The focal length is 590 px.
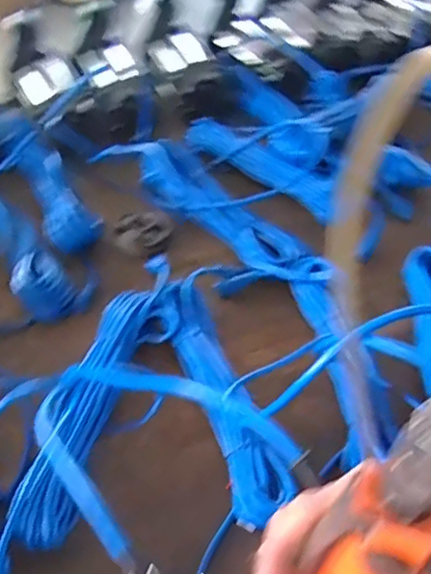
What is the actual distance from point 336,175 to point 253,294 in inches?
11.41

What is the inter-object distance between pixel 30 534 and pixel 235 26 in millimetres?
1107

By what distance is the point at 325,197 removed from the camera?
101.4cm

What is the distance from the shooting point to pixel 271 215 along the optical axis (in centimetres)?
103.4

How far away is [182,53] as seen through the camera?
4.071 ft

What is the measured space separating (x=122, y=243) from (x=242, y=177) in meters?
0.272

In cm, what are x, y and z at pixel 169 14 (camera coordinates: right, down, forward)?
(-8.9, -52.2, 122.6)

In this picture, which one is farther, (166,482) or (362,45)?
(362,45)

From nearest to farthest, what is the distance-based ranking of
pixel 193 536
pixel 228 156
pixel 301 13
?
pixel 193 536 → pixel 228 156 → pixel 301 13

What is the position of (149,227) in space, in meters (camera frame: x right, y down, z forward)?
(-0.102, -0.088, 0.943)

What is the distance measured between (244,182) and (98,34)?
1.396 feet

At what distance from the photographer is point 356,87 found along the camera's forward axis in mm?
1188

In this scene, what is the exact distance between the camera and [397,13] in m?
1.406

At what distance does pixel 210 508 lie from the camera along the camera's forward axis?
68.9 centimetres

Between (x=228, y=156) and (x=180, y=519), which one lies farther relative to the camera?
(x=228, y=156)

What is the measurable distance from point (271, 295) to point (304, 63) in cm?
55.2

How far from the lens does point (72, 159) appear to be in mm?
1023

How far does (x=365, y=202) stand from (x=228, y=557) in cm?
64.7

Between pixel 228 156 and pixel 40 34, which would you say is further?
pixel 40 34

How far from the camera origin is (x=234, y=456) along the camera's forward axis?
2.011 feet

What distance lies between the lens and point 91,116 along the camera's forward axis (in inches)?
43.77

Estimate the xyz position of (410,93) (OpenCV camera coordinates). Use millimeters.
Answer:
(371, -361, 1174)

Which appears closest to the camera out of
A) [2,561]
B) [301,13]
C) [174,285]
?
[2,561]
